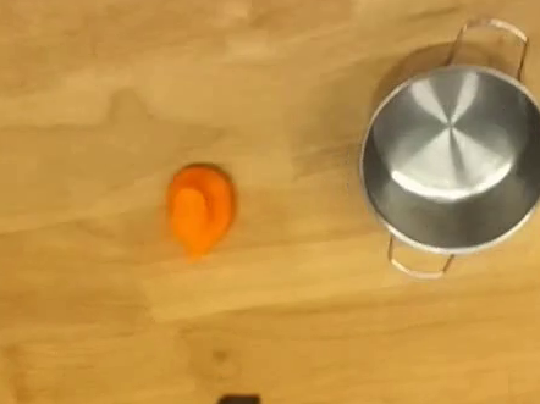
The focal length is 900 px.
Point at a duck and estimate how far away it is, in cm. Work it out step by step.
Pixel: (198, 209)
Endpoints: (200, 164), (200, 258)
Apparent span = 258 - 164 = 94 px
Actual span ≈ 5.3 cm
Depth = focal length * actual span / apparent span = 900 * 5.3 / 94 = 50.7 cm
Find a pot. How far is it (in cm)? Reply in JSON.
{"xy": [452, 220], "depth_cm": 48.9}
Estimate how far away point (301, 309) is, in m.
0.56
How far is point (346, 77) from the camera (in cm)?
48.5
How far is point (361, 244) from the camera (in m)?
0.53
